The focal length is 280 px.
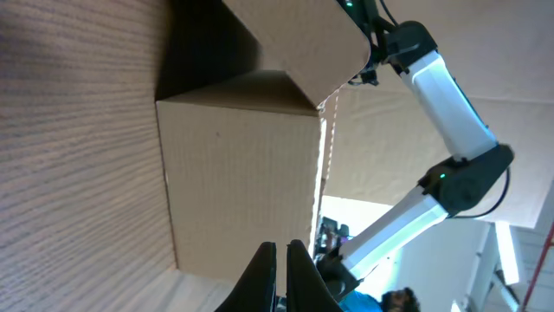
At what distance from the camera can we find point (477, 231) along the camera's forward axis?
124.96 inches

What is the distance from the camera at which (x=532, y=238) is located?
2620 millimetres

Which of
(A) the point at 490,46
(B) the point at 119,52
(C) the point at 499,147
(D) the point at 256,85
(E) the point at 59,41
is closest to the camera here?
(E) the point at 59,41

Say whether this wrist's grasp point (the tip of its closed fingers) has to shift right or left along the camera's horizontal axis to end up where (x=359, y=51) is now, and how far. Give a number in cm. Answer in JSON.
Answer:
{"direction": "right", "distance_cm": 3.7}

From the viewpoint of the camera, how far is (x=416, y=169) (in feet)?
3.326

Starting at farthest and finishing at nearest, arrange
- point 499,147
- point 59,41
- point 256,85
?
1. point 499,147
2. point 256,85
3. point 59,41

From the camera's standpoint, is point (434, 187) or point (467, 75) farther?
point (467, 75)

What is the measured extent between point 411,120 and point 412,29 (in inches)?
24.07

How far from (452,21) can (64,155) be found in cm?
104.6

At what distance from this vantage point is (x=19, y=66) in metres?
0.096

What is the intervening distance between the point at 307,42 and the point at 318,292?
0.107 meters

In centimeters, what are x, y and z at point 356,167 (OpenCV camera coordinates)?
(29.1, 4.2, 106.5)

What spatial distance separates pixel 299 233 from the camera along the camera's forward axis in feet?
0.559

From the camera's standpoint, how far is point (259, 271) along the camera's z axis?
0.231 feet

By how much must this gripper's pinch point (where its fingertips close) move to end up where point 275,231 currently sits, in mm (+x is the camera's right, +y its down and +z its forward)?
(-1, 13, 79)

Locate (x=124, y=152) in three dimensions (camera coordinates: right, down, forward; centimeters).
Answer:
(-8.2, -0.2, 14.9)

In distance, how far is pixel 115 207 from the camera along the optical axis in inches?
5.78

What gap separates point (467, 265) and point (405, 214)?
3.636m

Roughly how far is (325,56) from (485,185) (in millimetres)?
446

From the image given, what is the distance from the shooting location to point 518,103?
2.849 feet

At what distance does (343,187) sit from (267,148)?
0.991 m

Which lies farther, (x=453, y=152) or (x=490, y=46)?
(x=490, y=46)

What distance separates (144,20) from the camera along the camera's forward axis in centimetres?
15.1

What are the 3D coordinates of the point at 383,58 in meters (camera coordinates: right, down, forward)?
(0.171, -0.160, 0.457)

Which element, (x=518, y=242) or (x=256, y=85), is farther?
(x=518, y=242)

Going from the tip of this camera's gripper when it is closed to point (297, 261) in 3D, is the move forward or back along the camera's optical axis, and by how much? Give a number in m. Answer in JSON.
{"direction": "back", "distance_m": 0.019}

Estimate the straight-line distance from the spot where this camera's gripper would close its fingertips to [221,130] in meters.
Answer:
0.087
